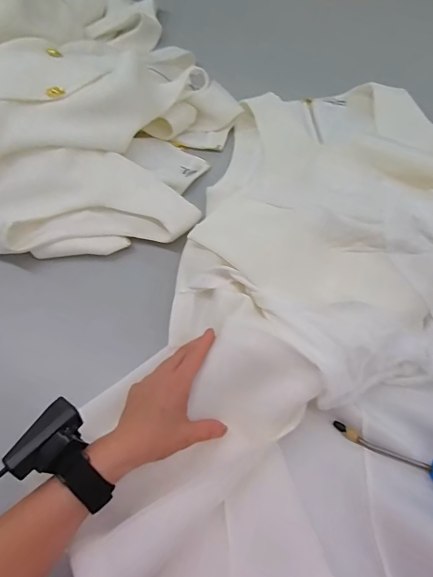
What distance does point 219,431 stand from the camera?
437 mm

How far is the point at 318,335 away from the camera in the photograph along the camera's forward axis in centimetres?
47.7

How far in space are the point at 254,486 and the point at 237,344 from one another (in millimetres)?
147

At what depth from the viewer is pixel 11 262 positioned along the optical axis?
62.7cm

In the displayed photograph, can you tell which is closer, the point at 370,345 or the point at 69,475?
the point at 69,475

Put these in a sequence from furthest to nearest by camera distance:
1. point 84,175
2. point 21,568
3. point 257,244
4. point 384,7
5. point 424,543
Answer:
point 384,7 > point 84,175 > point 257,244 > point 424,543 > point 21,568

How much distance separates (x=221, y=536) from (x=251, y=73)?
1.506 meters

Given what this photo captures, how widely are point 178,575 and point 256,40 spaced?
5.039 ft

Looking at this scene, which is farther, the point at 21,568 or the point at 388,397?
the point at 388,397

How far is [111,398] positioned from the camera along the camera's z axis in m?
0.475

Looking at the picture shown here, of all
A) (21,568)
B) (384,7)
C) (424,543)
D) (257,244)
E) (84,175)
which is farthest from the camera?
(384,7)

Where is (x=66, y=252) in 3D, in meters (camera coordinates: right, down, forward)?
(-0.230, -0.056, 0.608)

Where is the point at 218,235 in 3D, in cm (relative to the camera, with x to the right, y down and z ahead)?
(0.3, -7.5, 55.3)

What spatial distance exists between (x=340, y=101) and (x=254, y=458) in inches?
26.57

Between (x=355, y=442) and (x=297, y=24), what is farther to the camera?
(x=297, y=24)

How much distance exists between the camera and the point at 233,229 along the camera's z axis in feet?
1.817

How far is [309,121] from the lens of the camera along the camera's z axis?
731mm

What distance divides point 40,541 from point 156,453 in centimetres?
11.2

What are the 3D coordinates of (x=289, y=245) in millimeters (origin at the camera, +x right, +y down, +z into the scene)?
(97, -58, 524)

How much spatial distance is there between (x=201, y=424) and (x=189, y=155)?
482 millimetres

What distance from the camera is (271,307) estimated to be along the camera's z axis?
498 mm

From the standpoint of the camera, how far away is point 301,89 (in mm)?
1477

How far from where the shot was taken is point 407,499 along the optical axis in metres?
0.434
